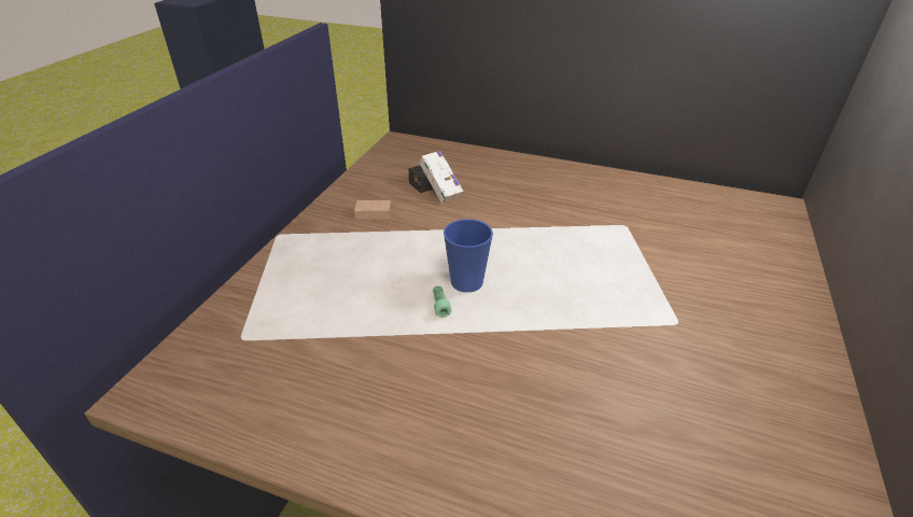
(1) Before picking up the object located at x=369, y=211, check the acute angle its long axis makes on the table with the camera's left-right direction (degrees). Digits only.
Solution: 1
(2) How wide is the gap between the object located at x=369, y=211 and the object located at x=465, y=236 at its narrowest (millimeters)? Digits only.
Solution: 204
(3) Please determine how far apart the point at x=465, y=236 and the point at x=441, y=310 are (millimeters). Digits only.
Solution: 130
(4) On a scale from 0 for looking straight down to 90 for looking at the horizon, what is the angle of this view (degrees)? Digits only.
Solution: 52
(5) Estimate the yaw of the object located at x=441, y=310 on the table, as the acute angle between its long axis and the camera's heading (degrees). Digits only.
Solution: 12
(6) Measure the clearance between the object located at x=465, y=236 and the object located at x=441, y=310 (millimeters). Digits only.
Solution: 23
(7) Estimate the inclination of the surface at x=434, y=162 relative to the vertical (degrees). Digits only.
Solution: 58
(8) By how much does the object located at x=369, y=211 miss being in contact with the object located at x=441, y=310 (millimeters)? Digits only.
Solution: 236
